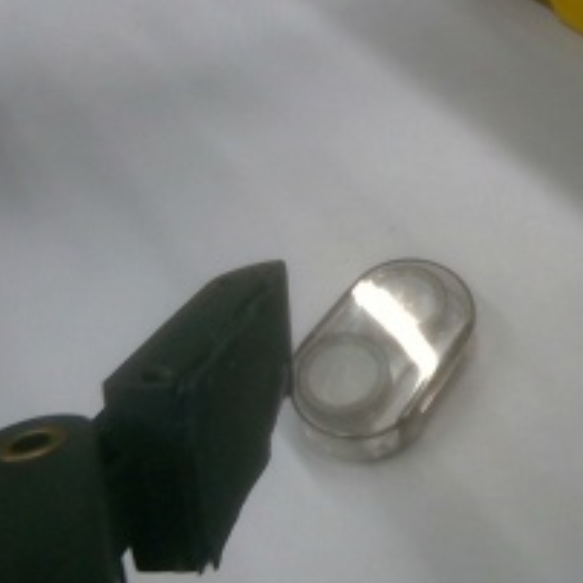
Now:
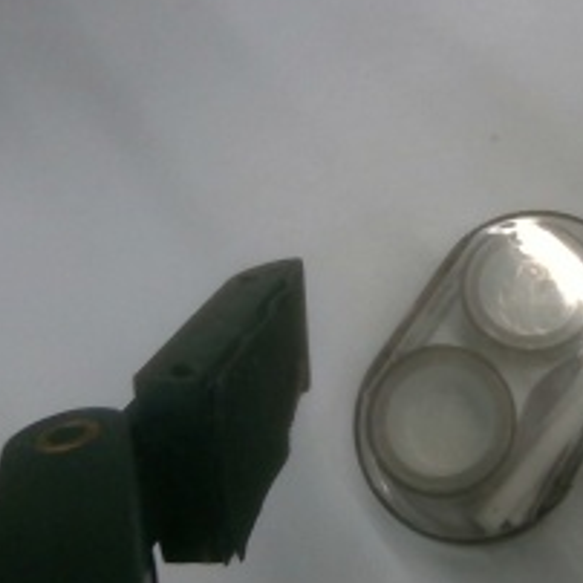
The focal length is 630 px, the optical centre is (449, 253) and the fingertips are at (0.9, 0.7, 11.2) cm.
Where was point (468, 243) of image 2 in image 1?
[368, 280]
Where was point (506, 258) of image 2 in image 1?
[390, 285]
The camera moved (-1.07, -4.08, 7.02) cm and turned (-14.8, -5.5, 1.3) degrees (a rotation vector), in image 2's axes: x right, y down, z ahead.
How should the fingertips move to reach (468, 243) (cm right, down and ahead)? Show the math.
Same point in image 1: (368, 280)
Lens distortion: small
With the camera's turn undone = (368, 280) rotated by (14.8, 5.5, -1.3) degrees = (427, 117)
Shift in y = 117 − 243 = -126 px
Pixels from centre = 117 − 253 = -136 px
Depth = (focal length × move down − pixels from centre × move ahead) / shift = (630 × (-4.08) − (-136) × 7.02) / (-126) = (-2570.4 − (-954.72)) / (-126) = -1615.68 / (-126) = 12.8 cm
Right of the camera = (x − centre x) × depth / focal length = (468 − 449) × 12.8 / 630 = 0.4 cm
Down from the camera = (y − centre y) × depth / focal length = (243 − 253) × 12.8 / 630 = -0.2 cm
Offset = (right, down, depth) − fingertips = (0.4, -0.2, 12.8) − (0.9, 0.7, 11.2) = (-0.5, -0.9, 1.6) cm
Would closing now pinch that exact spot? no
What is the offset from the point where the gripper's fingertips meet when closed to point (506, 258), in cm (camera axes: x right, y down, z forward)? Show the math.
Same point in image 1: (390, 285)
Lens distortion: small
With the camera's turn undone = (390, 285) rotated by (14.8, 5.5, -1.3) degrees = (449, 121)
Shift in y = 121 − 258 = -137 px
Pixels from centre = 121 − 253 = -132 px
Depth = (focal length × move down − pixels from centre × move ahead) / shift = (630 × (-4.08) − (-132) × 7.02) / (-137) = (-2570.4 − (-926.64)) / (-137) = -1643.76 / (-137) = 12.0 cm
Right of the camera = (x − centre x) × depth / focal length = (506 − 449) × 12.0 / 630 = 1.1 cm
Down from the camera = (y − centre y) × depth / focal length = (258 − 253) × 12.0 / 630 = 0.1 cm
Offset = (right, down, depth) − fingertips = (1.1, 0.1, 12.0) − (0.9, 0.7, 11.2) = (0.2, -0.6, 0.8) cm
Would closing now pinch that exact spot? maybe
